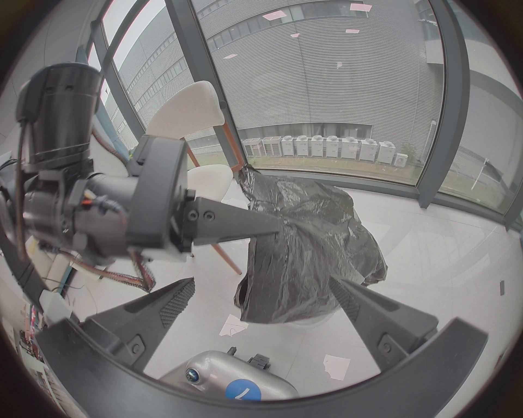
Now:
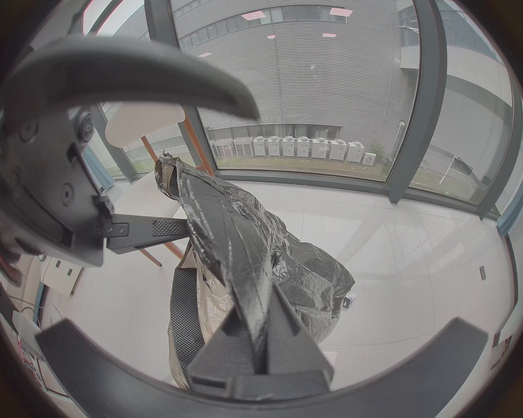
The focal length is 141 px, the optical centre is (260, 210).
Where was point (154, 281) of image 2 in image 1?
[183, 271]
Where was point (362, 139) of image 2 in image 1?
[394, 138]
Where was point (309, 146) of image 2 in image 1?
[338, 145]
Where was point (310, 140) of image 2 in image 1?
[340, 139]
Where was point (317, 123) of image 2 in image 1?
[346, 122]
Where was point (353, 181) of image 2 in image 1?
[383, 183]
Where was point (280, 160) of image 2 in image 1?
[308, 160]
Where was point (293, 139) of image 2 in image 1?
[322, 138]
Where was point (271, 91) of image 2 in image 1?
[300, 91]
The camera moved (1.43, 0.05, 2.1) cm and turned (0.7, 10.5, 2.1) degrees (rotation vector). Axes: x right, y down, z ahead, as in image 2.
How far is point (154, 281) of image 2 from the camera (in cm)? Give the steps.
In image 1: (183, 271)
Lens distortion: too large to triangulate
Estimated depth ≈ 62.9 cm
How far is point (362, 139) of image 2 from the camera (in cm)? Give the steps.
In image 1: (394, 138)
Lens distortion: too large to triangulate
Estimated depth ≈ 69.3 cm
